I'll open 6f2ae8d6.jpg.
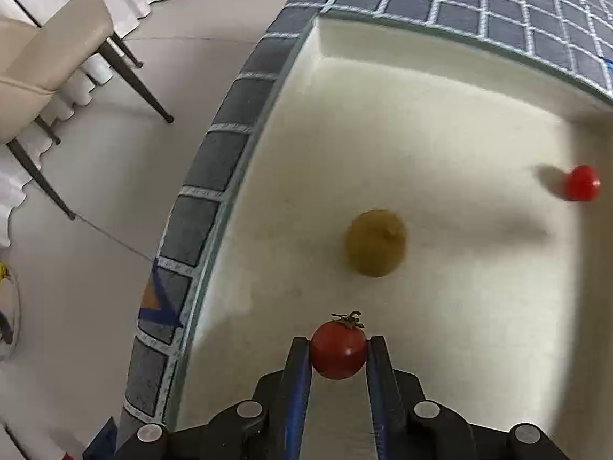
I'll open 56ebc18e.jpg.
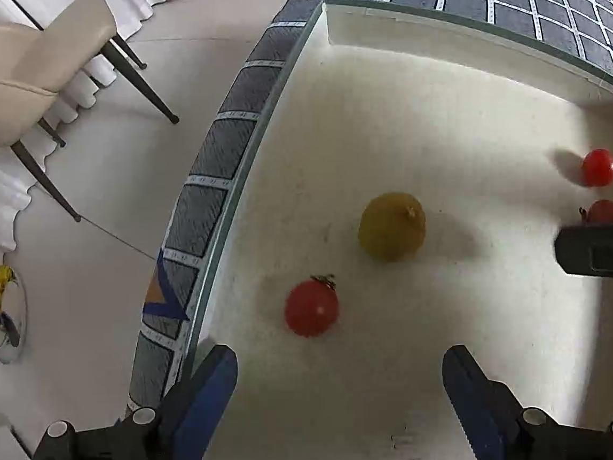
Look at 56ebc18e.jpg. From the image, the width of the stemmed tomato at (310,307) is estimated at 21 mm.
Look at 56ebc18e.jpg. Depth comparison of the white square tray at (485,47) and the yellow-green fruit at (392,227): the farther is the white square tray.
